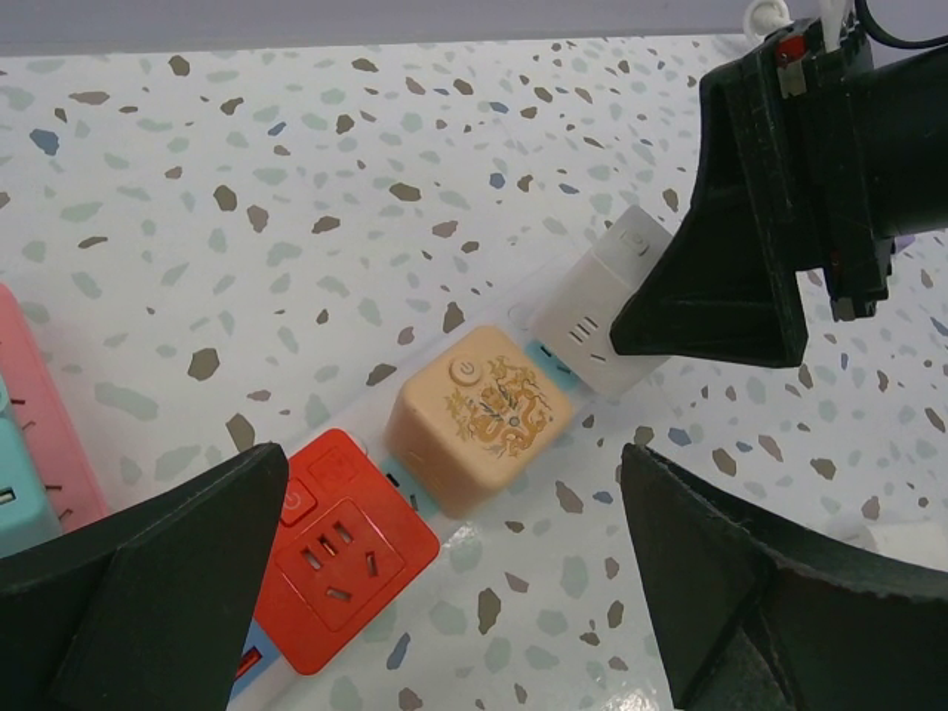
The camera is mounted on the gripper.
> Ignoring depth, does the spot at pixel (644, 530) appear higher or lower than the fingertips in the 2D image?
lower
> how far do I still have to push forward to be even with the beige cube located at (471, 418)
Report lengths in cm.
5.2 cm
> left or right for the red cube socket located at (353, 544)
left
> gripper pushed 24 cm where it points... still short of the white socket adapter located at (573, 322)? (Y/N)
N
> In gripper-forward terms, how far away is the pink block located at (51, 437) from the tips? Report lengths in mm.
52 mm
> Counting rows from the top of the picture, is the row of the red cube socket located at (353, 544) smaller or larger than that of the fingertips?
larger
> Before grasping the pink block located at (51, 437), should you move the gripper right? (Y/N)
N
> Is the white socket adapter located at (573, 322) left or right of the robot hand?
right
